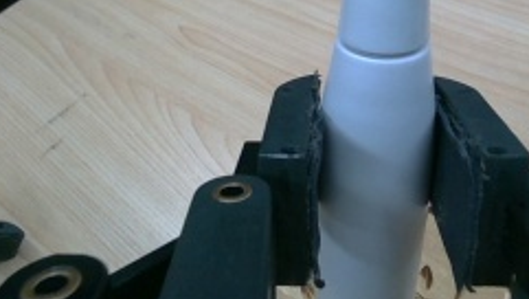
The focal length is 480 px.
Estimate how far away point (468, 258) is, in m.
0.079
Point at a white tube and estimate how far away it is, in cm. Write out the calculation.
Location: (378, 104)
Endpoints: (328, 84), (431, 87)
Apparent span = sqrt((431 - 328)^2 + (87 - 84)^2) = 103 px
Actual span ≈ 1.9 cm
Distance = focal length * actual span / apparent span = 480 * 1.9 / 103 = 8.9 cm
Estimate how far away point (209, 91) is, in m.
0.304
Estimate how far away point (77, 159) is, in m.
0.282
